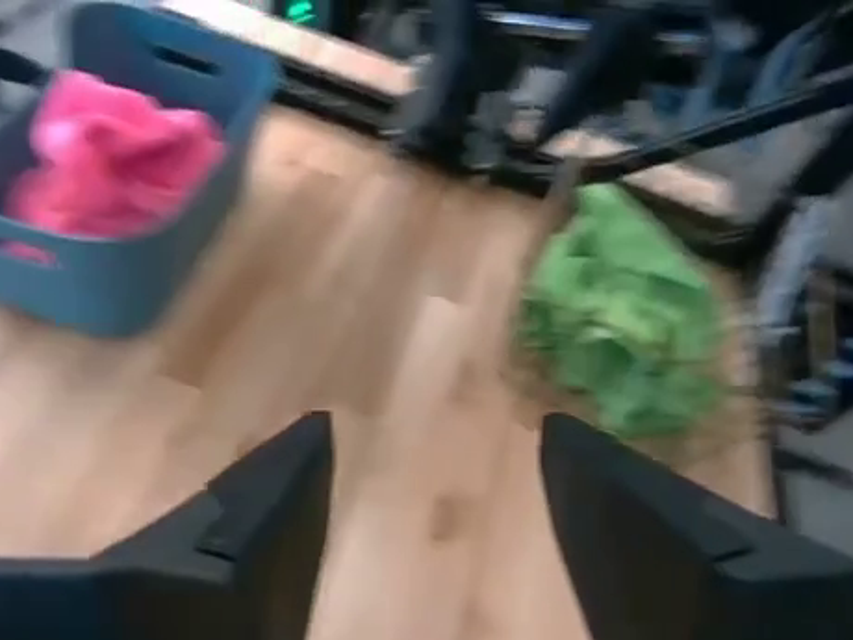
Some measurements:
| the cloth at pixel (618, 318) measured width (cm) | 18.9 |
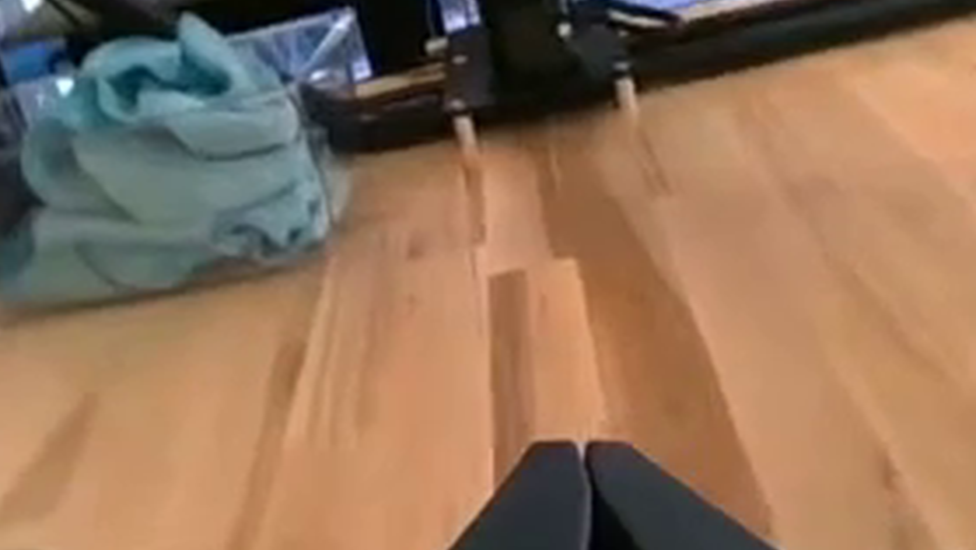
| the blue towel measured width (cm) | 15.2 |
